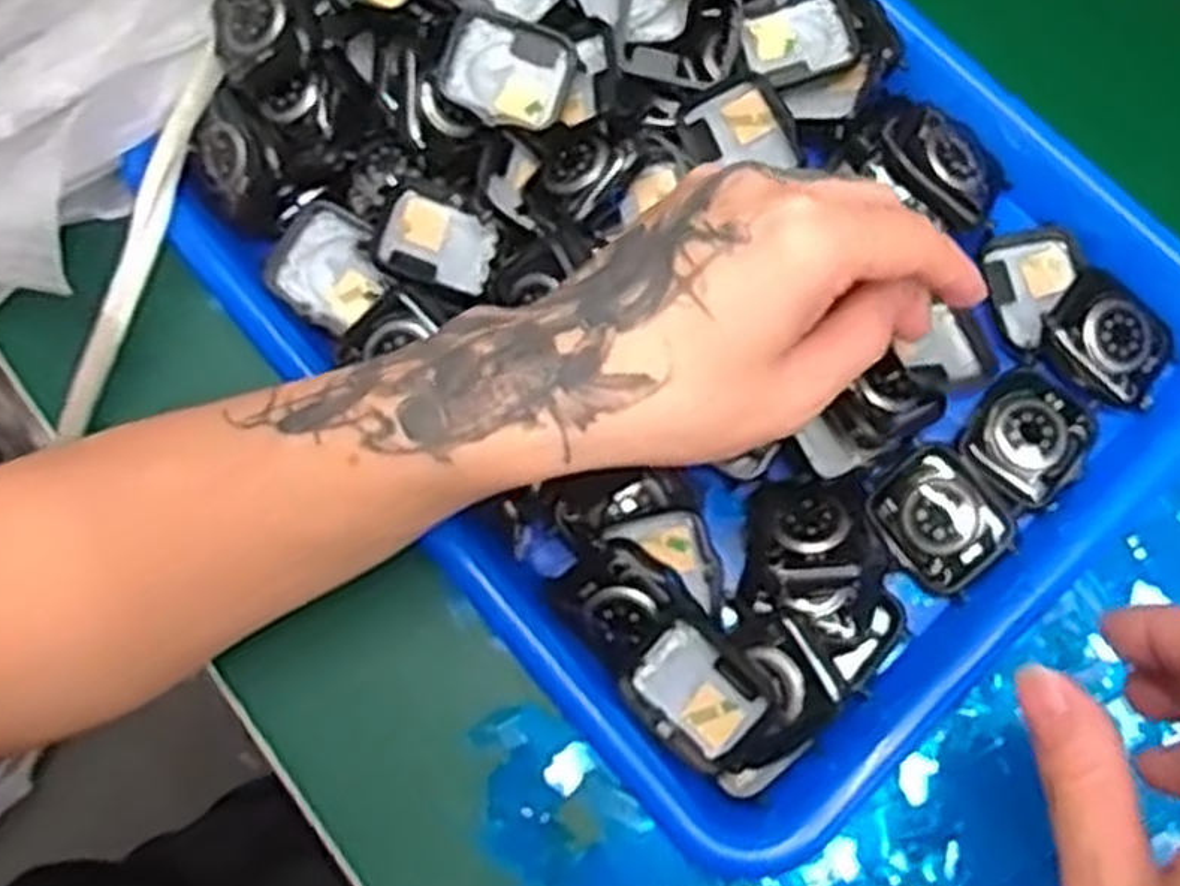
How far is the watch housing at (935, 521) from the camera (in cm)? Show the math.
Edges: (895, 466), (983, 573)
Physical size: about 4.5 cm
Size in the image = sqrt((983 - 895)^2 + (573 - 466)^2) = 139 px
Focal length: about 1170 px
Distance from the camera = focal length * physical size / size in the image = 1170 * 4.5 / 139 = 37.9 cm
